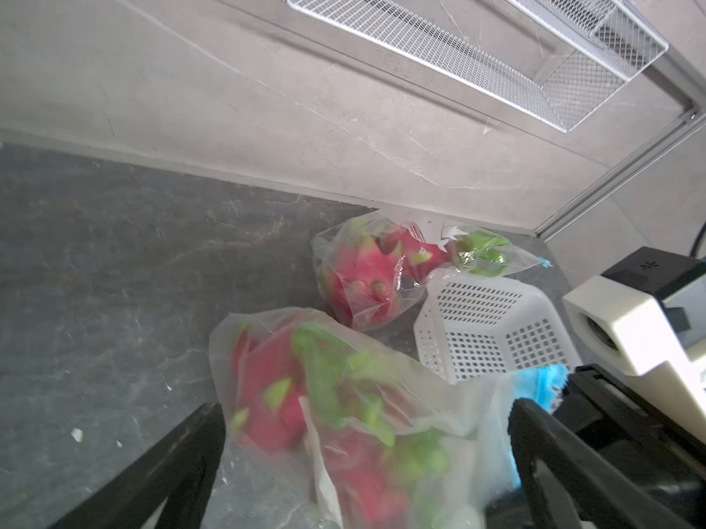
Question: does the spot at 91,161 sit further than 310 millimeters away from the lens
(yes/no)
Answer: yes

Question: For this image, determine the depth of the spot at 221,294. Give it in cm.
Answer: 39.5 centimeters

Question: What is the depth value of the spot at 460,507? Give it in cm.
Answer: 15.3 centimeters

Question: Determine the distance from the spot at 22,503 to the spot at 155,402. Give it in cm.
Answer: 9.7 centimeters

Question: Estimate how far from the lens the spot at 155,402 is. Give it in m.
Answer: 0.315 meters

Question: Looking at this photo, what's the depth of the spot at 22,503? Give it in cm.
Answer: 25.3 centimeters

